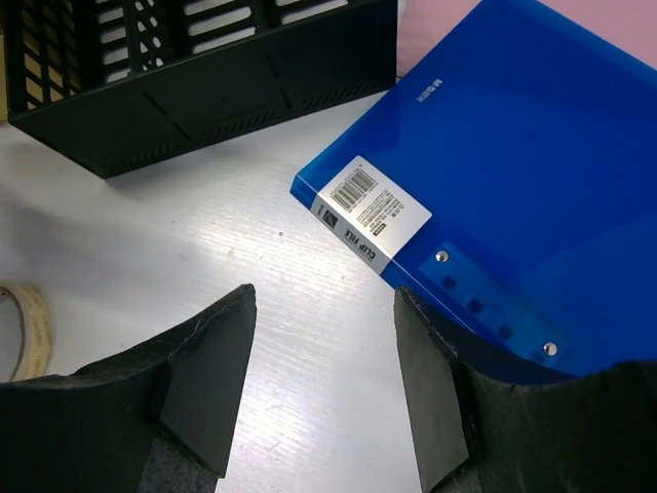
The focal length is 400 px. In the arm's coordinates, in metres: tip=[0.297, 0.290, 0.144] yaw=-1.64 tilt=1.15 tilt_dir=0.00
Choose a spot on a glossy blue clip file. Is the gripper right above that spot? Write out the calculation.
Glossy blue clip file: at (518, 133)
Going straight down, the gripper lands at: (359, 323)
Offset right in the image ≈ 0.117 m
Offset up in the image ≈ 0.134 m
Image right, in the arm's axes = (cos(yaw), sin(yaw)) = (cos(-1.64), sin(-1.64)) = (-0.069, -0.998)
Image up, in the arm's axes = (-sin(yaw), cos(yaw)) = (0.998, -0.069)
Move = offset right * image right + offset up * image up = 0.117 * (-0.069, -0.998) + 0.134 * (0.998, -0.069) = (0.126, -0.126) m
New position = tip + move = (0.297, 0.290) + (0.126, -0.126) = (0.423, 0.164) m
Distance to move = sqrt(0.126^2 + (-0.126)^2) = 0.178 m
Lined up (within 0.02 m)? 0.178 >= 0.02, so no
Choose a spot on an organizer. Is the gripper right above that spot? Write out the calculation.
Organizer: at (124, 84)
Going straight down, the gripper lands at: (359, 323)
Offset right in the image ≈ -0.133 m
Offset up in the image ≈ 0.136 m
Image right, in the arm's axes = (cos(yaw), sin(yaw)) = (cos(-1.64), sin(-1.64)) = (-0.069, -0.998)
Image up, in the arm's axes = (-sin(yaw), cos(yaw)) = (0.998, -0.069)
Move = offset right * image right + offset up * image up = -0.133 * (-0.069, -0.998) + 0.136 * (0.998, -0.069) = (0.145, 0.123) m
New position = tip + move = (0.297, 0.290) + (0.145, 0.123) = (0.442, 0.413) m
Distance to move = sqrt(0.145^2 + 0.123^2) = 0.190 m
Lined up (within 0.02 m)? 0.190 >= 0.02, so no
